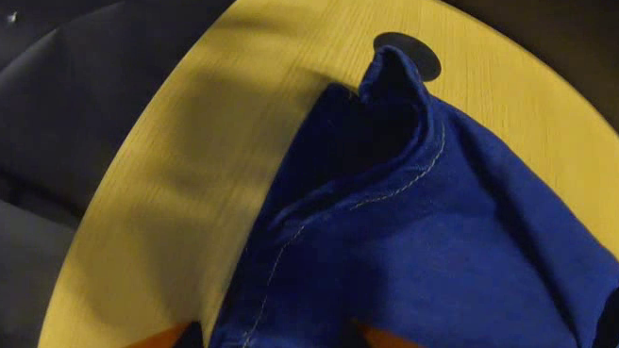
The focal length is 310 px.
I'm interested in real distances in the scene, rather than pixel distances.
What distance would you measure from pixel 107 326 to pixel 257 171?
0.134m

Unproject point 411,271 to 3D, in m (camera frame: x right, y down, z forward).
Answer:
(0.058, 0.059, 0.155)

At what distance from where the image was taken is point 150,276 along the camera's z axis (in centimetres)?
13.6

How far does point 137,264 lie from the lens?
0.136m

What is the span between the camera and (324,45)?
0.208 meters

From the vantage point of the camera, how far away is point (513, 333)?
149 millimetres

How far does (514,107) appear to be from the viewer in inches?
8.83

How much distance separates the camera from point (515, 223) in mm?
171

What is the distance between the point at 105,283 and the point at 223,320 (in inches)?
2.78

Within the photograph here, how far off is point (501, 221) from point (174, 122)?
0.222 meters

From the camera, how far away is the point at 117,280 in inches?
5.16

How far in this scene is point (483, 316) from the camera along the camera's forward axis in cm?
15.1

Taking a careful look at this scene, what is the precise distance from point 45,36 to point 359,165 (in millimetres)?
384

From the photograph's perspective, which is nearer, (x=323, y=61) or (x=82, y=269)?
(x=82, y=269)

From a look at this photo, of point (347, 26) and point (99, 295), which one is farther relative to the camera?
point (347, 26)

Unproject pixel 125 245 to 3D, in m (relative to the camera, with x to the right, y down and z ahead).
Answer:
(-0.099, 0.042, 0.139)

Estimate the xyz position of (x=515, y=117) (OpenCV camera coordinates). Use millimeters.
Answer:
(184, -61, 221)

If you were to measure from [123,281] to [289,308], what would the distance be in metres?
0.091

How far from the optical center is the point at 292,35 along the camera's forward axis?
207mm

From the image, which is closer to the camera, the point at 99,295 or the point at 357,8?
the point at 99,295

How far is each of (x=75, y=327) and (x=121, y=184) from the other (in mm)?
103
